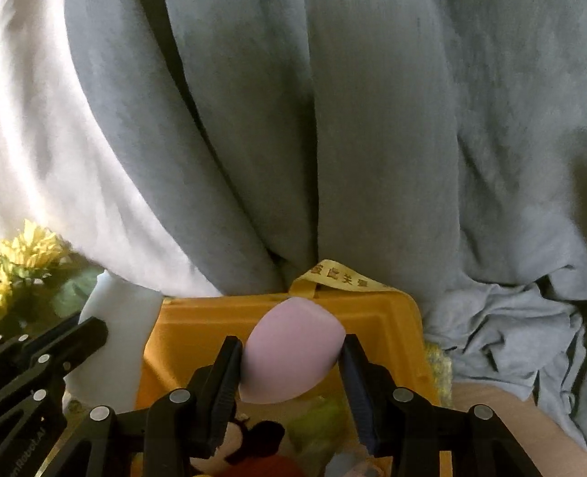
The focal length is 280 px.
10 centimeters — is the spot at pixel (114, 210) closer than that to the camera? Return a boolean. false
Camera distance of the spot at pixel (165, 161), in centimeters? 19.5 centimeters.
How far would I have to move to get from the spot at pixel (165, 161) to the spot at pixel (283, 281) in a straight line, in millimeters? Looks like 154 millimeters.
